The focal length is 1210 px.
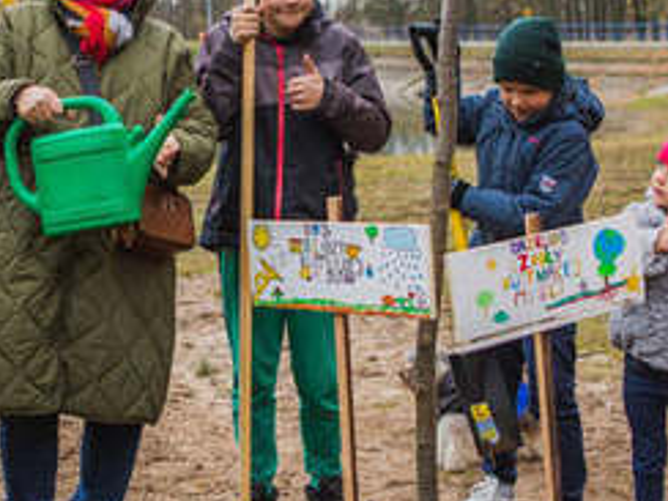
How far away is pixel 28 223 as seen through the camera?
145 inches

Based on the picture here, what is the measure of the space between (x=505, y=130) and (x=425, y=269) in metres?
1.13

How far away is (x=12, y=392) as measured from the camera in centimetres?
363

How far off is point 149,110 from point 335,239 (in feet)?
2.51

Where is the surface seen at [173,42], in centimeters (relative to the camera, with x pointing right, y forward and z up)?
(-52, 392, 68)

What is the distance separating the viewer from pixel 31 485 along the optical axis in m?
3.78

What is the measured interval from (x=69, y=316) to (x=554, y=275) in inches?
57.5

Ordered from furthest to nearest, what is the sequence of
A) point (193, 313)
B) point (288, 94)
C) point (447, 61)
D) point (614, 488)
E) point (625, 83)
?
point (625, 83)
point (193, 313)
point (614, 488)
point (288, 94)
point (447, 61)

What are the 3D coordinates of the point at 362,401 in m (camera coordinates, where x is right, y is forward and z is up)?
(0.15, 6.33, -0.78)

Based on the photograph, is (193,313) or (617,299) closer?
(617,299)

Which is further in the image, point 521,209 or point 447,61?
point 521,209

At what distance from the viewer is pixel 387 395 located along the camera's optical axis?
6.41 metres

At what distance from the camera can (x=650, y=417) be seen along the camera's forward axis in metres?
3.95

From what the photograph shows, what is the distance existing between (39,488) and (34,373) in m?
0.41

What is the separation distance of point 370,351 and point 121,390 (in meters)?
3.69

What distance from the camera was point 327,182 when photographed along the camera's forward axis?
13.8 ft

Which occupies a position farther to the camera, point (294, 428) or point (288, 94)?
point (294, 428)

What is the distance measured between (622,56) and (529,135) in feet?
123

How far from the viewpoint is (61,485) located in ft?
16.8

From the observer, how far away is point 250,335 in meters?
3.92

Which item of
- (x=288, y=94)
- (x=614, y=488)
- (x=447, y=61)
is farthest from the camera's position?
(x=614, y=488)

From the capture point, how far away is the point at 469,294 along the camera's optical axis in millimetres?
3381

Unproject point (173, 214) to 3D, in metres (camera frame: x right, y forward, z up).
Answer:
(-0.49, 3.70, 0.11)
